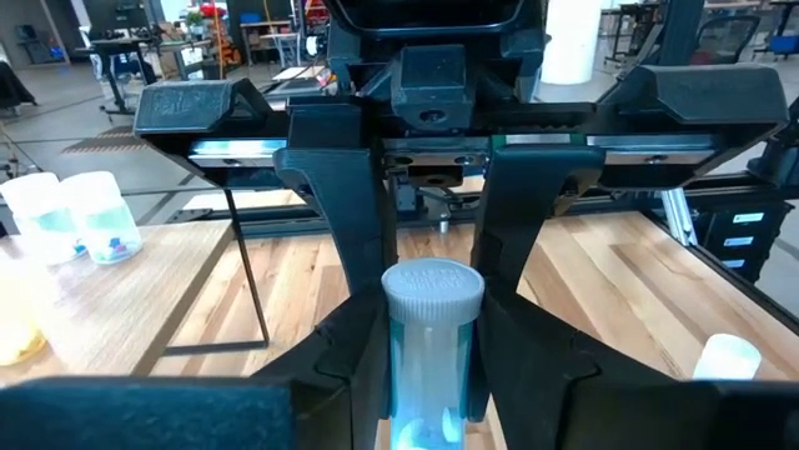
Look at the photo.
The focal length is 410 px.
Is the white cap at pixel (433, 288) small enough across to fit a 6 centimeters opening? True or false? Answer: True.
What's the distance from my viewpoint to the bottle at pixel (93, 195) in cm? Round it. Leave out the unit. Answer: 29
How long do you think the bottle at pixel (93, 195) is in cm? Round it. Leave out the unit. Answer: 7
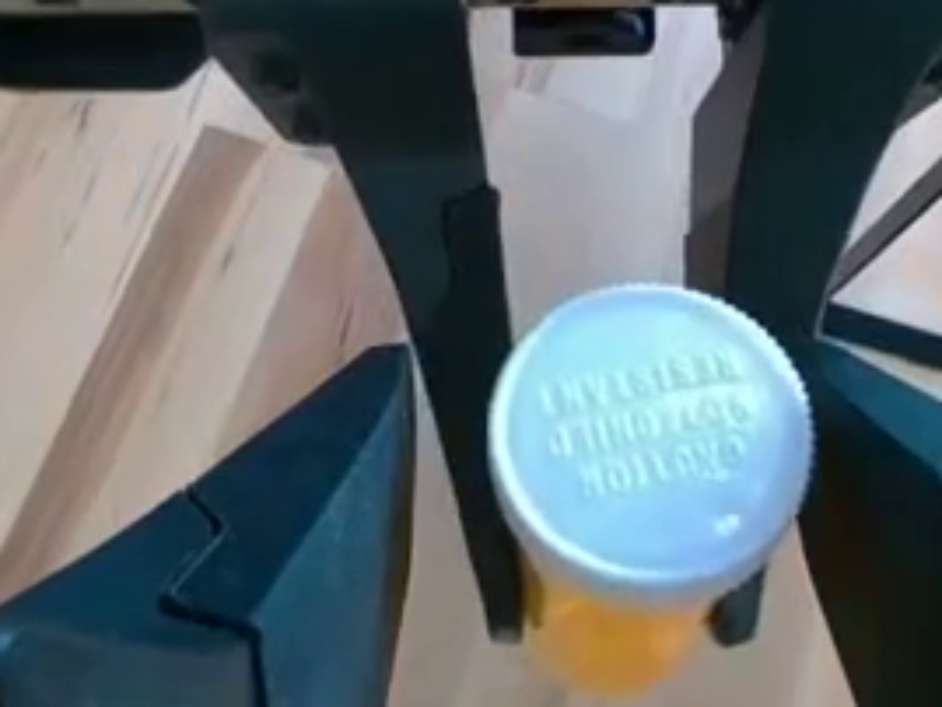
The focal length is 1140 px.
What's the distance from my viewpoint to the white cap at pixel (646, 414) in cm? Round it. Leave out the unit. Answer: 9
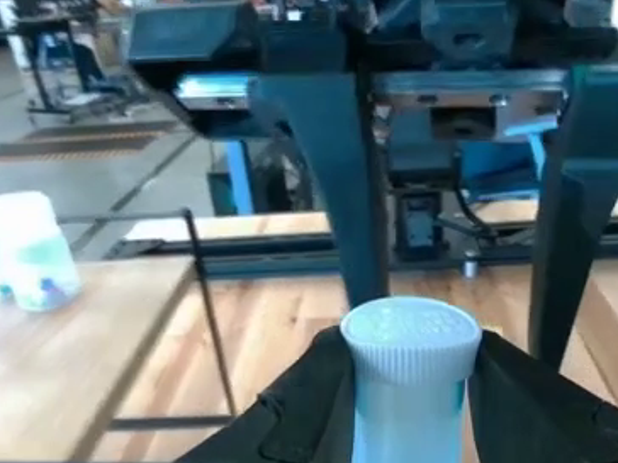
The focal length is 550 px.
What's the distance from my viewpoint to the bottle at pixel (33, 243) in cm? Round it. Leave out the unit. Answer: 31
